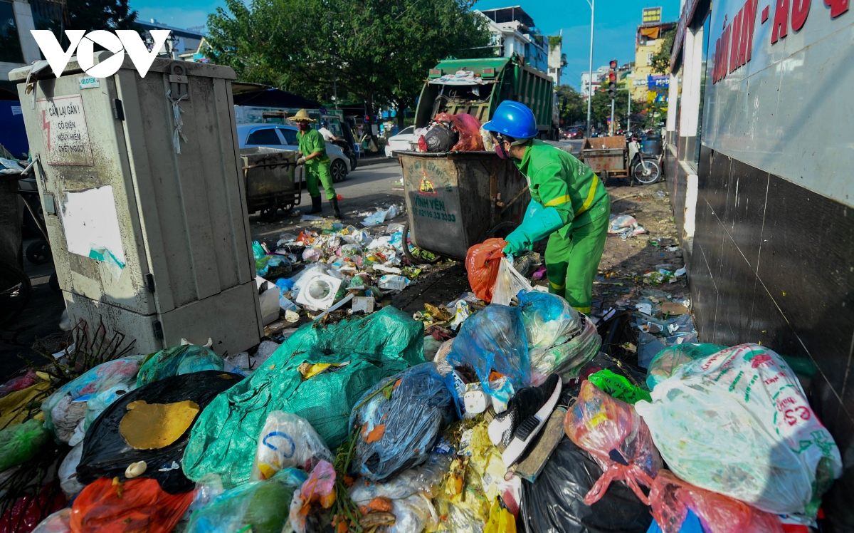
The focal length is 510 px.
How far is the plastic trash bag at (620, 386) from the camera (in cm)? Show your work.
Edges: (597, 371), (648, 402)
Actual size: about 23.3 cm
Size in the image = sqrt((648 - 597)^2 + (402 - 371)^2) = 60 px
Distance from the camera = focal length * actual size / size in the image = 510 * 23.3 / 60 = 198.1 cm
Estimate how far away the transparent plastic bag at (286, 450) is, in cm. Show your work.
Edges: (254, 459), (334, 459)
Actual size: about 29.6 cm
Size in the image = 334 - 254 = 80 px
Distance from the camera = focal length * actual size / size in the image = 510 * 29.6 / 80 = 188.7 cm
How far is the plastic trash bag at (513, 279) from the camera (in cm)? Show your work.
Edges: (506, 257), (506, 305)
Actual size: about 31.6 cm
Size in the image = 305 - 257 = 48 px
Distance from the camera = focal length * actual size / size in the image = 510 * 31.6 / 48 = 335.8 cm
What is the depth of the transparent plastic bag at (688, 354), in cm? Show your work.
Edges: (649, 389), (725, 346)
Actual size: about 34.9 cm
Size in the image = sqrt((725 - 649)^2 + (389 - 346)^2) = 87 px
Distance from the camera = focal length * actual size / size in the image = 510 * 34.9 / 87 = 204.6 cm
